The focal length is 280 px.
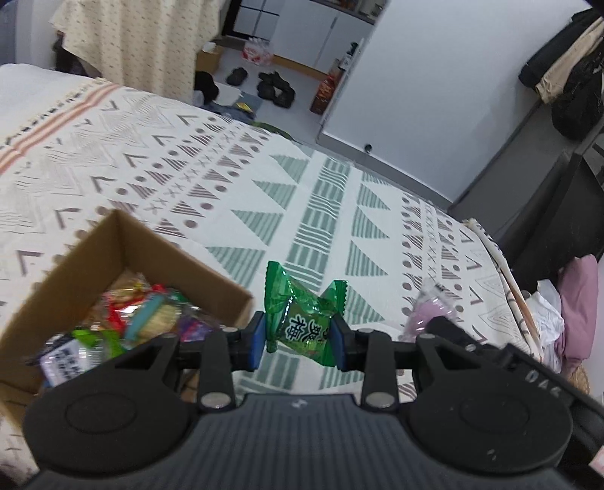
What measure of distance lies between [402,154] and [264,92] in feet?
3.206

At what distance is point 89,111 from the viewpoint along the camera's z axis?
0.434 meters

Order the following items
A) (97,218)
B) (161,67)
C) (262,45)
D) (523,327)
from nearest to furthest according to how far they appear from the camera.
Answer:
(97,218)
(523,327)
(161,67)
(262,45)

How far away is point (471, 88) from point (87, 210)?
1.586 metres

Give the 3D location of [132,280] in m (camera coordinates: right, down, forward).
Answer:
(-0.176, 0.031, 0.261)

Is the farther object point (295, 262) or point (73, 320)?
point (295, 262)

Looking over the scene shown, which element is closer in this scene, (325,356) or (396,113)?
(325,356)

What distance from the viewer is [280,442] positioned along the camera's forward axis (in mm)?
46

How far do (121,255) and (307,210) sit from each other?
0.292 m

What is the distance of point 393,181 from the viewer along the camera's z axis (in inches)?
61.03

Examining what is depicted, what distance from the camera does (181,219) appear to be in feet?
1.175

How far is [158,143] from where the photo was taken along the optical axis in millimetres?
447

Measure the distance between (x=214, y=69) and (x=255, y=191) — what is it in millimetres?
1816

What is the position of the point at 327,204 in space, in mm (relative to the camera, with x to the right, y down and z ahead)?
(50, -80, 480)

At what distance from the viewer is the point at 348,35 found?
189.9 cm

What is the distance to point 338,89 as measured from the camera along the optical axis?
4.802 feet

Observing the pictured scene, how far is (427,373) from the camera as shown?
7.3cm

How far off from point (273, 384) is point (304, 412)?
239 mm

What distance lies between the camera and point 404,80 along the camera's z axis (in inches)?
44.98

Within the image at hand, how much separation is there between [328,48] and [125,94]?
7.305 feet

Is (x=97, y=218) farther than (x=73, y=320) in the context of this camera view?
Yes

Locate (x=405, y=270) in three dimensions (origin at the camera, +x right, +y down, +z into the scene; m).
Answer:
(0.176, 0.032, 0.438)

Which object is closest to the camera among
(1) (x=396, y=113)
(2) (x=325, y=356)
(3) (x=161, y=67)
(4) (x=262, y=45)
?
(2) (x=325, y=356)
